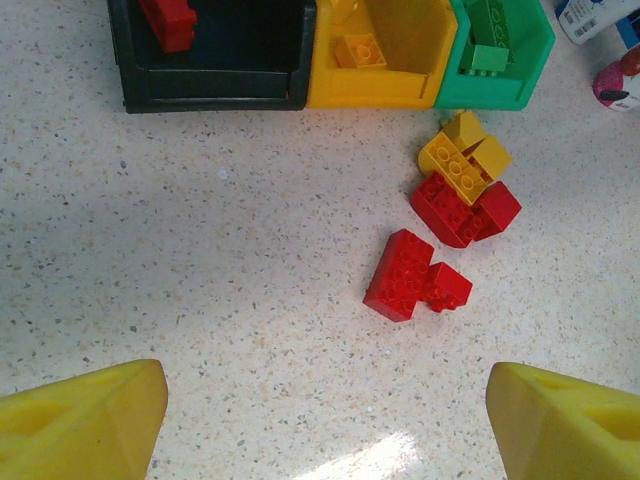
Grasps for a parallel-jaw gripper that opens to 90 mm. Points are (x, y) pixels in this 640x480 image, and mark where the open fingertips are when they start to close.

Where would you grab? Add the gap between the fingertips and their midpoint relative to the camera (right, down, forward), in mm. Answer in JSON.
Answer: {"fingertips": [[392, 220], [428, 327]], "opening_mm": 87, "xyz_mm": [70, 26, 303]}

